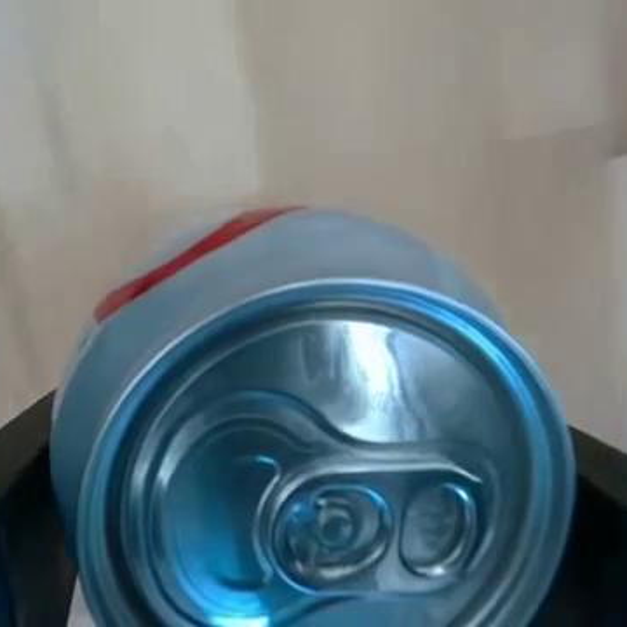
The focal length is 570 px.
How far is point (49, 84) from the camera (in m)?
0.183
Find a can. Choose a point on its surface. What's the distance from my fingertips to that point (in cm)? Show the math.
Where the fingertips would meet: at (286, 415), depth ≈ 10.9 cm
Can: at (314, 469), depth ≈ 6.8 cm
Ahead = object depth − fingertip depth = 6.8 − 10.9 = -4.1 cm
Right of the fingertips ≈ -0.1 cm
Down from the fingertips ≈ 0.0 cm
Straight-line distance = √(ahead² + right² + down²) = √((-4.1)² + (-0.1)² + 0.0²) = 4.1 cm
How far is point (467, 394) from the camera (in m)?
0.069
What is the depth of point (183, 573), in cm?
6.9
